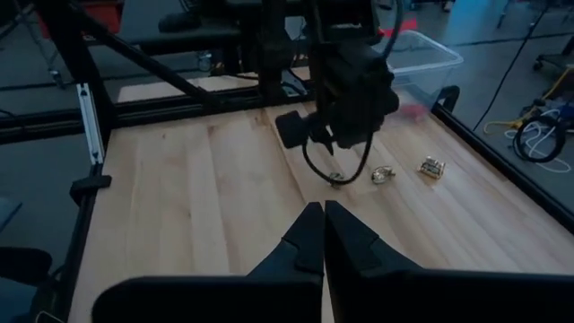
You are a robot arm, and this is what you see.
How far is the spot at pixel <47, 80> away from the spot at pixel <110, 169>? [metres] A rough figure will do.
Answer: About 2.66 m, straight-line.
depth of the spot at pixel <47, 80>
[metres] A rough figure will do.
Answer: Its depth is about 2.44 m.
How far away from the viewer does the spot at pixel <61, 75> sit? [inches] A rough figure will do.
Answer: Roughly 97 in.
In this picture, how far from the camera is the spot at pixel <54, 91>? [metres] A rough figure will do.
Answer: I'd say 2.33 m.
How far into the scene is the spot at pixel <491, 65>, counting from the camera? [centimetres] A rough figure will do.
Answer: The spot at pixel <491, 65> sits about 294 cm away.
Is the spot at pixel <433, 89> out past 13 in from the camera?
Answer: yes
